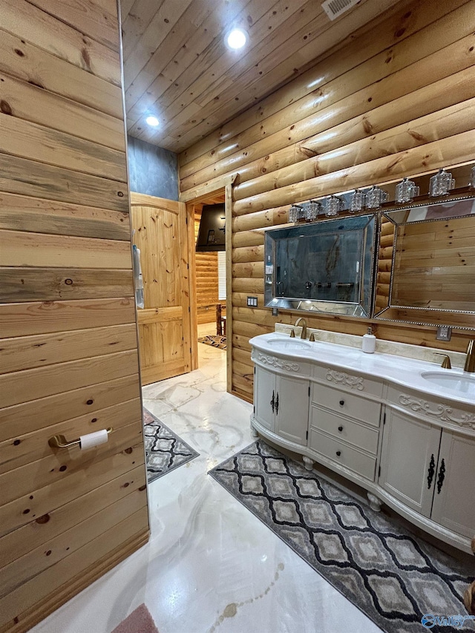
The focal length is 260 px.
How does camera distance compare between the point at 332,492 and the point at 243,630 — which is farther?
the point at 332,492

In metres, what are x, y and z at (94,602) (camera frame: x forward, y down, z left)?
(1.21, 1.33, 0.66)

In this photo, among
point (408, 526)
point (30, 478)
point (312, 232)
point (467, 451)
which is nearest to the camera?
point (30, 478)

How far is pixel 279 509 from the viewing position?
168 cm

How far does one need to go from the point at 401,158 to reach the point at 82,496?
8.70 ft

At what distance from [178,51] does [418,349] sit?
2744 mm

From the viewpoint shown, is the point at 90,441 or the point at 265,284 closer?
the point at 90,441

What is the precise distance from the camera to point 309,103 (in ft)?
6.98

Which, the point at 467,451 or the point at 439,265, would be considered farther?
the point at 439,265

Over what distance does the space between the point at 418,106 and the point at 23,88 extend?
207cm

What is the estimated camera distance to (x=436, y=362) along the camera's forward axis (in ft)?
5.47

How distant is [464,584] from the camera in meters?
1.27

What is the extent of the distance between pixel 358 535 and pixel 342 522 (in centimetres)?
10

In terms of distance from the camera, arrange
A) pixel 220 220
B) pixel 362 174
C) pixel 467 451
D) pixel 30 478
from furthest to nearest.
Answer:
pixel 220 220, pixel 362 174, pixel 467 451, pixel 30 478

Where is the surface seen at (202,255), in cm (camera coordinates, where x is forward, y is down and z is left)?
(706, -165, 94)

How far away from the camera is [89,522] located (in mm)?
1256

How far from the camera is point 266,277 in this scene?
2.62m

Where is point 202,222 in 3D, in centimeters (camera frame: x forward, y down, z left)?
(432, -156, 57)

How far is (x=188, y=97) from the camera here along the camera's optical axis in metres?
2.42

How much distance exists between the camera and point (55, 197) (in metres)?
1.02

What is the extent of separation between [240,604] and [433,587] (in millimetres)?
938

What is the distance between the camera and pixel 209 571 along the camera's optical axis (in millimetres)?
1333

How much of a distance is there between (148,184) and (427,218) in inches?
122
